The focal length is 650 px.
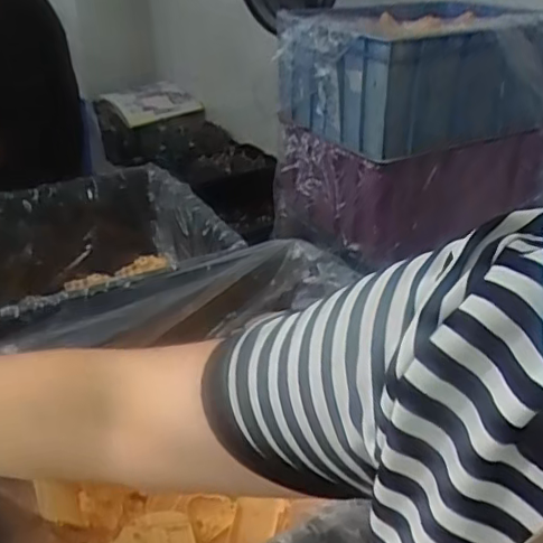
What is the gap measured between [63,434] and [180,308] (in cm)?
47.9

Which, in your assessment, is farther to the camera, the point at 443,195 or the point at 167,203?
the point at 443,195

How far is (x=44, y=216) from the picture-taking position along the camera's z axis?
119.4cm

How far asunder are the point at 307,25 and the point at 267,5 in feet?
2.067

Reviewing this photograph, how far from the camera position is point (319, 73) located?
4.401 feet

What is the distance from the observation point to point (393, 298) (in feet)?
0.910

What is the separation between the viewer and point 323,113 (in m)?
1.414

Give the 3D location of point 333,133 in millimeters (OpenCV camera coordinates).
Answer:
(135, -302, 1414)

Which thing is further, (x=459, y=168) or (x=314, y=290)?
(x=459, y=168)

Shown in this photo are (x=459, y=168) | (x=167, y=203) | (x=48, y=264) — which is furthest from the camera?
(x=459, y=168)

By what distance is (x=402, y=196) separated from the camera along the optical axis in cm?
135.4

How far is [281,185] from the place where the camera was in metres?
1.603

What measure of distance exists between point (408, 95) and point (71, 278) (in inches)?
30.04

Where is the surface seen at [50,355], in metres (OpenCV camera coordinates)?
(-0.136, 0.052, 0.400)

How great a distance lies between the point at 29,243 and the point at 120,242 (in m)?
0.181

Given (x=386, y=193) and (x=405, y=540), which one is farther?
(x=386, y=193)

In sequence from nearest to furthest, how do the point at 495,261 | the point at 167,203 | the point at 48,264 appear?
the point at 495,261 → the point at 167,203 → the point at 48,264

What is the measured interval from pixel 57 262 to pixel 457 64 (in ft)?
2.895

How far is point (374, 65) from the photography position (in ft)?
4.095

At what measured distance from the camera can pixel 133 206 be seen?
1.298 m

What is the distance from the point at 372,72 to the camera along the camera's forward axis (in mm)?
1252

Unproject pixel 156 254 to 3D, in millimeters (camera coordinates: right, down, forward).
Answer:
(-243, -36, 1365)

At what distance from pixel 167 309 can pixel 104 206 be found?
492 millimetres
